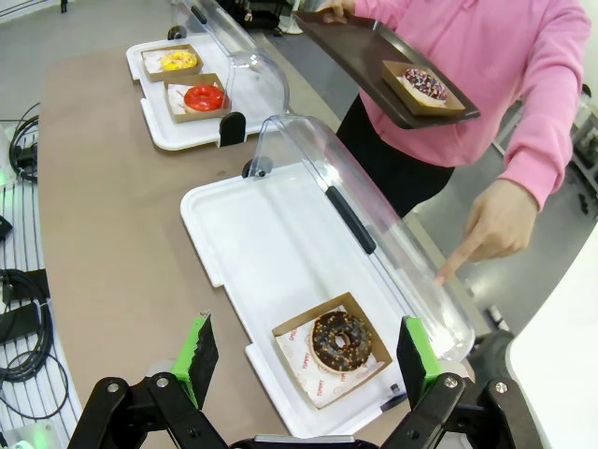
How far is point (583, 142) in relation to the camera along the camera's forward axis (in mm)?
3603

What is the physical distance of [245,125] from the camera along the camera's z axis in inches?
25.65

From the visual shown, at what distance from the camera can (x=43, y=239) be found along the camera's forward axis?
45.6cm

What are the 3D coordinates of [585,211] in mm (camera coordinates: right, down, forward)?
(3396, -244, 2991)

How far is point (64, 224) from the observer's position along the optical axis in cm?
48.2

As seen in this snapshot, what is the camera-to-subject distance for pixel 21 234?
0.586 metres

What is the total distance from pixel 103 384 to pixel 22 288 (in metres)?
0.653

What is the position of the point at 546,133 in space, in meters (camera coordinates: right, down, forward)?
(0.342, -0.137, 0.368)

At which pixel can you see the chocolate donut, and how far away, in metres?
(341, 341), 0.482 metres

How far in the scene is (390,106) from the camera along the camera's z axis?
0.508 metres

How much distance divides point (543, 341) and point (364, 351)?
20.69 inches

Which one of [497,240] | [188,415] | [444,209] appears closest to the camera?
[188,415]

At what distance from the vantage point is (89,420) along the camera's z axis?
2.93 inches

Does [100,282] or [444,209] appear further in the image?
[444,209]

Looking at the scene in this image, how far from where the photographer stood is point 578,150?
11.332 feet

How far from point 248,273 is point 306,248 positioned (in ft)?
0.369

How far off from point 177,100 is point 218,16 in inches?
8.38

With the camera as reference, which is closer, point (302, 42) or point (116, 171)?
point (116, 171)
